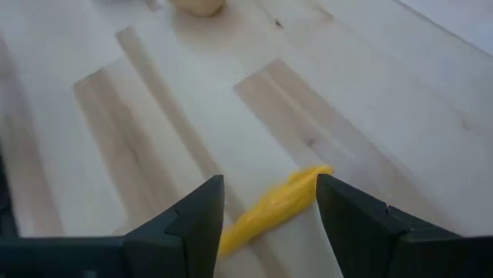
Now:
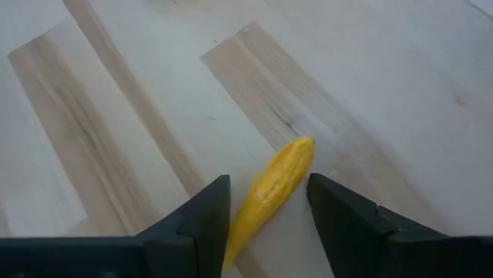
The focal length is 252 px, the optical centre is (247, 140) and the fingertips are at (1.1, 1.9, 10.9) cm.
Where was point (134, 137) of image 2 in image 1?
[173, 152]
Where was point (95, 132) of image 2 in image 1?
[140, 147]
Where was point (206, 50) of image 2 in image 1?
[237, 81]
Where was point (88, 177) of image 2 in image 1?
[132, 185]
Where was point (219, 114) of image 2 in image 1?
[247, 134]
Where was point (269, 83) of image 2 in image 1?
[293, 110]
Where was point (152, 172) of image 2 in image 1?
[188, 182]
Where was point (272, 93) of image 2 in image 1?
[295, 118]
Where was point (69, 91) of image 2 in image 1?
[120, 114]
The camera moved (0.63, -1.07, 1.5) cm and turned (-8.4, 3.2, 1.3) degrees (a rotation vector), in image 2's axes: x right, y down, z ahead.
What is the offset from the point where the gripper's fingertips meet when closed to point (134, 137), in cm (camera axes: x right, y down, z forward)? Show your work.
Match in image 1: (173, 152)
Lens distortion: small
Without the rotation = (173, 152) rotated by (8.4, -3.2, -1.3) degrees = (157, 117)
Disparity in x = 157 - 134 = 23 px
Pixels from centre = 157 - 247 = -90 px
Depth = (focal length × move right - pixels from centre × move ahead) / disparity = (252 × 0.63 - (-90) × 1.5) / 23 = (158.76 - (-135)) / 23 = 293.76 / 23 = 12.8 cm
Right of the camera = (x - centre x) × depth / focal length = (134 - 247) × 12.8 / 252 = -5.7 cm
Down from the camera = (y - centre y) × depth / focal length = (137 - 140) × 12.8 / 252 = -0.2 cm
From the fingertips = (right, down, depth) - fingertips = (-5.7, -0.2, 12.8) - (1.1, 1.9, 10.9) = (-6.8, -2.1, 1.9) cm
Between the fingers? no
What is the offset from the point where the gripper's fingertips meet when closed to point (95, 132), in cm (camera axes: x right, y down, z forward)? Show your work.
Match in image 1: (140, 147)
Lens distortion: small
Without the rotation = (140, 147) rotated by (8.4, -3.2, -1.3) degrees = (122, 112)
Disparity in x = 122 - 95 = 27 px
Pixels from centre = 122 - 247 = -125 px
Depth = (focal length × move right - pixels from centre × move ahead) / disparity = (252 × 0.63 - (-125) × 1.5) / 27 = (158.76 - (-187.5)) / 27 = 346.26 / 27 = 12.8 cm
Right of the camera = (x - centre x) × depth / focal length = (95 - 247) × 12.8 / 252 = -7.7 cm
Down from the camera = (y - centre y) × depth / focal length = (132 - 140) × 12.8 / 252 = -0.4 cm
From the fingertips = (right, down, depth) - fingertips = (-7.7, -0.4, 12.8) - (1.1, 1.9, 10.9) = (-8.8, -2.3, 1.9) cm
Between the fingers? no
